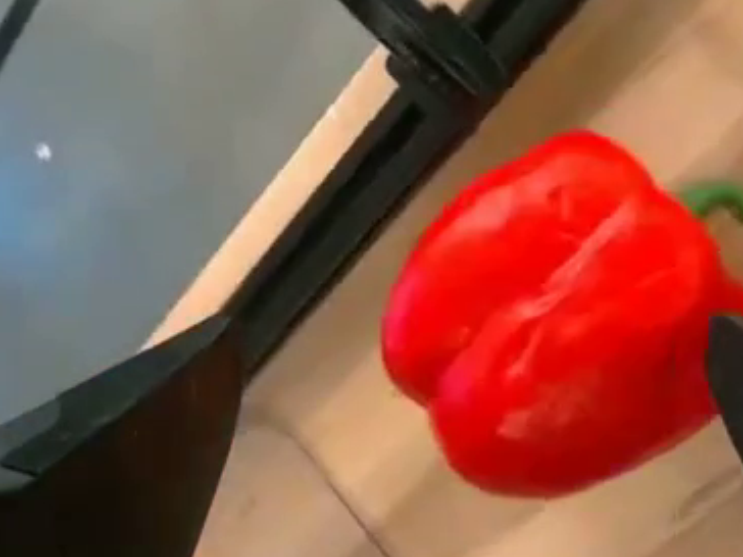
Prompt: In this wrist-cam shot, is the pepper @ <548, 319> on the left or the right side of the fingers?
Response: right

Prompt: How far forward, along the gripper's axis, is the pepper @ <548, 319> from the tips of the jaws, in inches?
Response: 0.9 in

